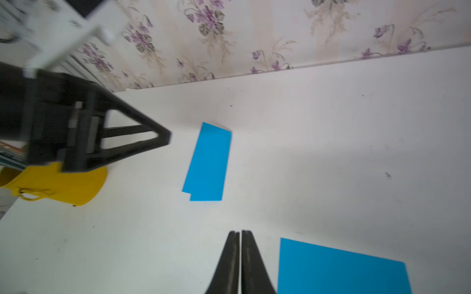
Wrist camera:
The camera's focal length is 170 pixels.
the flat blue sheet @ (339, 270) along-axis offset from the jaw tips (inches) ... 1.5
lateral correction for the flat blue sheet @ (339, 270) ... right
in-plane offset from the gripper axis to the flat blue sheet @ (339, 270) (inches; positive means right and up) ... (4.2, -3.9)
